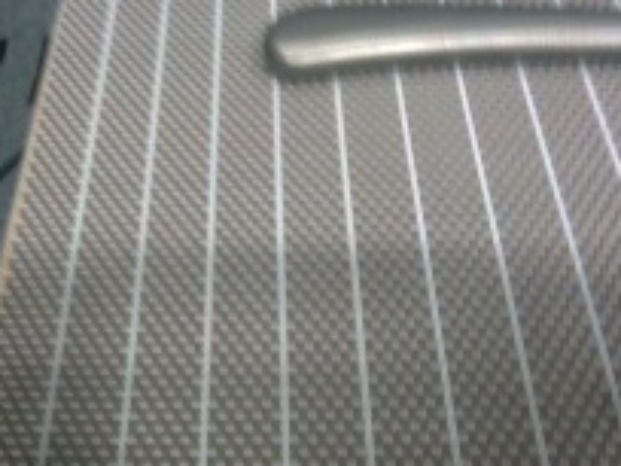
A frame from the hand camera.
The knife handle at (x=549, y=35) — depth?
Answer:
about 14.6 centimetres
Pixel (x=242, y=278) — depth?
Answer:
about 11.6 centimetres
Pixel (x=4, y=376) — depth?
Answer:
about 10.7 centimetres
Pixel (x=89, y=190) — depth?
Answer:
about 12.6 centimetres
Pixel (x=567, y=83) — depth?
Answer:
about 14.0 centimetres
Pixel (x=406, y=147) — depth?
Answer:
about 13.1 centimetres
